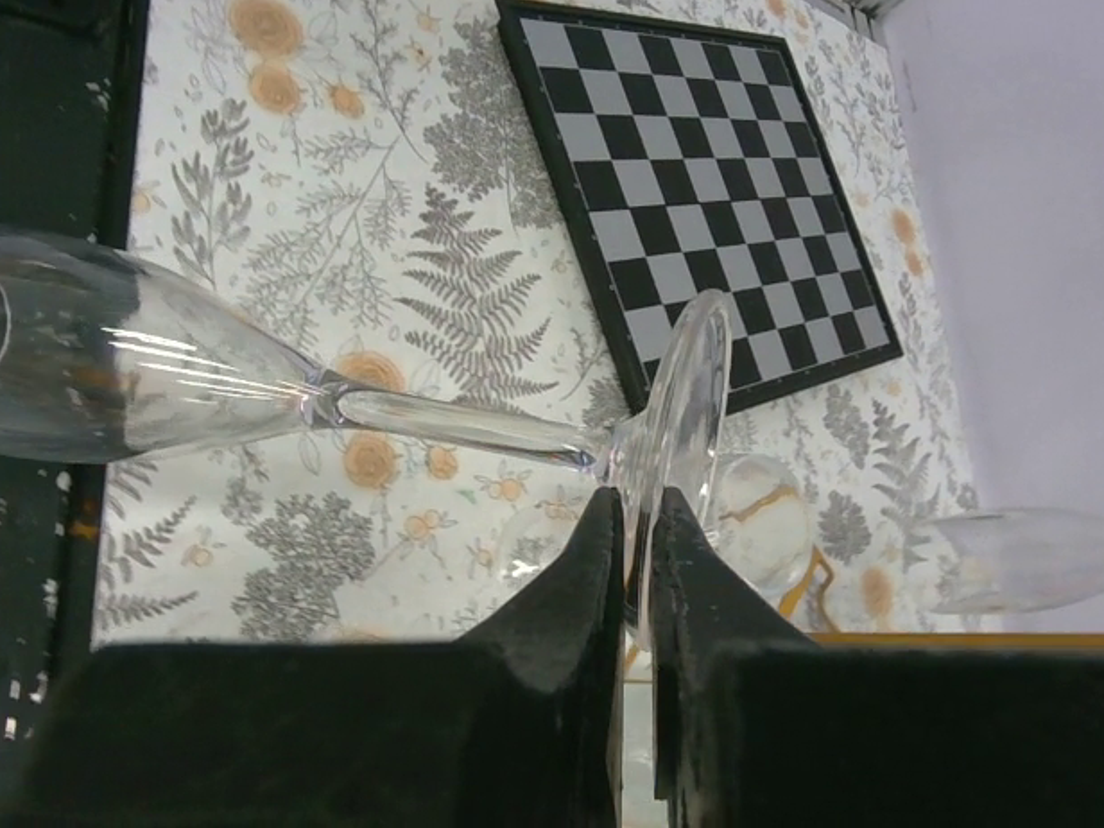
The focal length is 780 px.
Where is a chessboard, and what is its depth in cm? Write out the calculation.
Pixel: (701, 201)
Edges: (639, 18), (772, 399)
Apparent size = sqrt((772 - 639)^2 + (399 - 18)^2) = 404 px
True size ≈ 31.2 cm
Distance = focal length * true size / apparent size = 780 * 31.2 / 404 = 60.2 cm
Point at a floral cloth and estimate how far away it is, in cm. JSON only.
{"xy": [343, 192], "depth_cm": 43.7}
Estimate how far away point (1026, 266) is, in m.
0.756
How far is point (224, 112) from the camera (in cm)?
40.8
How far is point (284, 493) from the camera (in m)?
0.378
